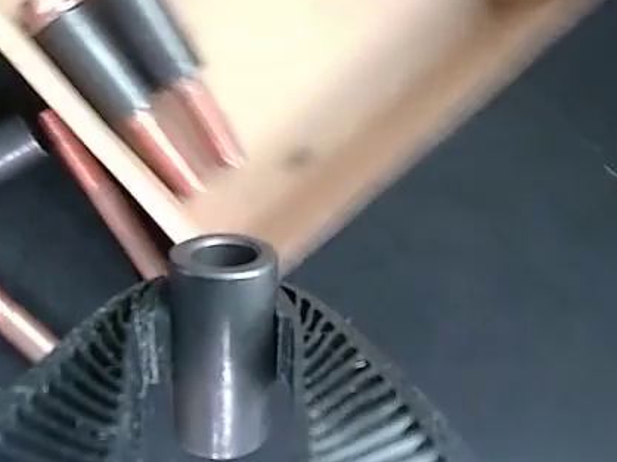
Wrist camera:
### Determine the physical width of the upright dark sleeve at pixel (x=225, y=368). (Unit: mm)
19 mm

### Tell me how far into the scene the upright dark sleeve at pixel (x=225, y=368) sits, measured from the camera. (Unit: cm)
12.0 cm

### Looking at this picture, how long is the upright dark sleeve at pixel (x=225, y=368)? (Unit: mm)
41 mm

